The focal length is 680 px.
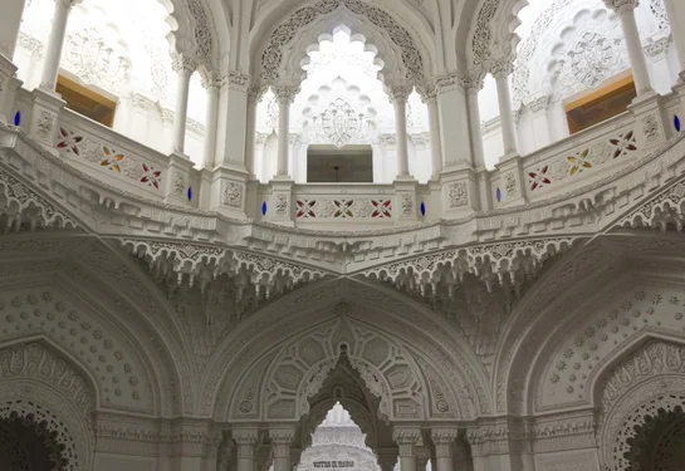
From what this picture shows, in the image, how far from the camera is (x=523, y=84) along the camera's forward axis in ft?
42.2

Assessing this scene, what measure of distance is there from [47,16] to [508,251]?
8762mm

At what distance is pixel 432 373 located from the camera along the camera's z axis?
31.6ft

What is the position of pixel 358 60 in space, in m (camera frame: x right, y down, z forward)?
(0.34, -3.65, 14.35)

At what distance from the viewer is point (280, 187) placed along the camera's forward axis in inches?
382

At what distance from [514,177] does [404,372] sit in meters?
3.11

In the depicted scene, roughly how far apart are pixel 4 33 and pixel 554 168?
6.79 metres

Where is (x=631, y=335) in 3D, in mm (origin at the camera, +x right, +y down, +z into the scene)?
(3604, 1254, 8562)

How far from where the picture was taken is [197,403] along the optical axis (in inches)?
358

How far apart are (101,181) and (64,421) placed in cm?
300

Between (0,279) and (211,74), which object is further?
(211,74)

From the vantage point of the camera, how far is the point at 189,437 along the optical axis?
8883mm

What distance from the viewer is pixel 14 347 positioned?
8.15 meters

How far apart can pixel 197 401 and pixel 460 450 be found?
3.67 metres

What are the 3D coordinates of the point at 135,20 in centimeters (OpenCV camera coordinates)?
(-381, -395, 1258)

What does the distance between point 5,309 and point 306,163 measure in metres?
6.87

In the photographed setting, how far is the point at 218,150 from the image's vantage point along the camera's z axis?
978 centimetres

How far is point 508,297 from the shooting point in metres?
9.10

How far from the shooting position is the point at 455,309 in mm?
9422

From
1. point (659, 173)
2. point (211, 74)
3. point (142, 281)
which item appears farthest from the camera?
point (211, 74)

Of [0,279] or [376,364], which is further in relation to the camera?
[376,364]

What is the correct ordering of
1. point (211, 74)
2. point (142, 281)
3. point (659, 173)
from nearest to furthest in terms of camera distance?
point (659, 173)
point (142, 281)
point (211, 74)
